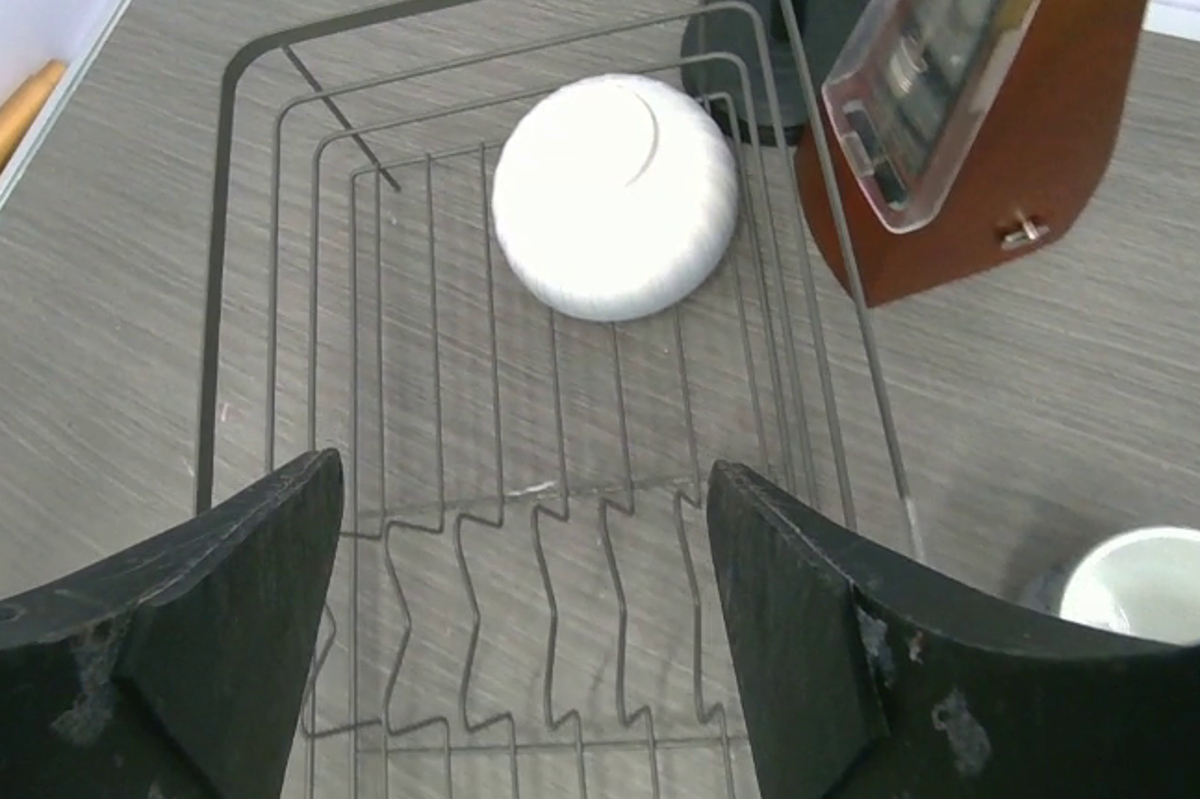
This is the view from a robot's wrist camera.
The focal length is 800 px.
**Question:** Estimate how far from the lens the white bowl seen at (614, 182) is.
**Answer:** 34 centimetres.

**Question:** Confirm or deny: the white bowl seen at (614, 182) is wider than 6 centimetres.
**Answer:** Yes.

